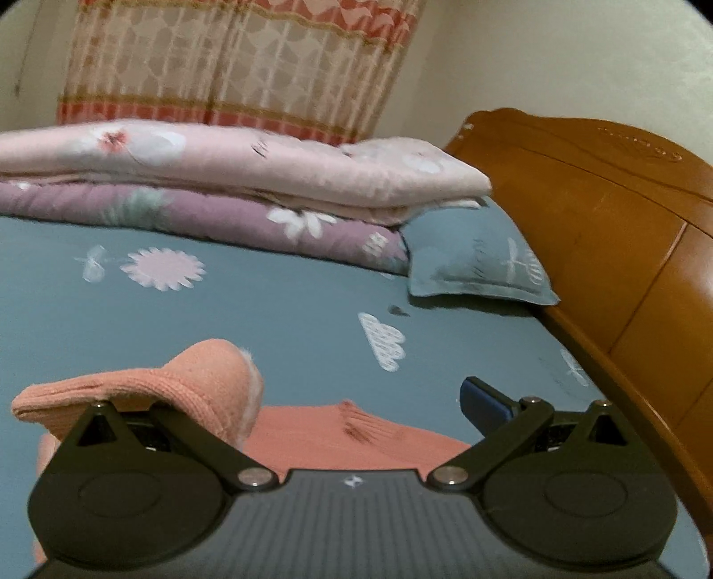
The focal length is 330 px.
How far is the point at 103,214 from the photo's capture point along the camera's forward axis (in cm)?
53.4

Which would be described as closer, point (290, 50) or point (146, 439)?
point (146, 439)

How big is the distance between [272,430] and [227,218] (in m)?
0.464

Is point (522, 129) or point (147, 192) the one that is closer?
point (147, 192)

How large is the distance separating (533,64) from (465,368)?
4.598 feet

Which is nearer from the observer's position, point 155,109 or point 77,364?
point 77,364

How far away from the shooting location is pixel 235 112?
1.769m

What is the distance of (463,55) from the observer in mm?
1502

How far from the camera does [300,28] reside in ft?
5.077

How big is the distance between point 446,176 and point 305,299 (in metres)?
0.458

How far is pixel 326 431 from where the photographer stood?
33.1 cm

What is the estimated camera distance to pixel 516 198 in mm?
965

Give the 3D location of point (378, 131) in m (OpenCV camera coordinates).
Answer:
(0.174, -1.184, 2.104)

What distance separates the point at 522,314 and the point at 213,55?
214.8cm

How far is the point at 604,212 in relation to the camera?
67.4 cm

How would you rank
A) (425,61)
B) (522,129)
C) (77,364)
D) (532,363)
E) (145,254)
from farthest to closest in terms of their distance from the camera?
1. (425,61)
2. (522,129)
3. (532,363)
4. (145,254)
5. (77,364)

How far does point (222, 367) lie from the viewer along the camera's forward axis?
12.2cm

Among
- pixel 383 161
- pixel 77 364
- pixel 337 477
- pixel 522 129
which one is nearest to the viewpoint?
pixel 337 477

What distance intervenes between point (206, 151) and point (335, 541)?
0.686 meters

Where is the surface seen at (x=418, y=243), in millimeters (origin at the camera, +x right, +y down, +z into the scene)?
(145, -126, 725)

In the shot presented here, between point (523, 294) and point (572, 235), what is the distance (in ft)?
0.789

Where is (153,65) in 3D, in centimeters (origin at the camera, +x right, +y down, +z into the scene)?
(-126.3, -147.5, 139.7)

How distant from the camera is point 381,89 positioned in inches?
74.03
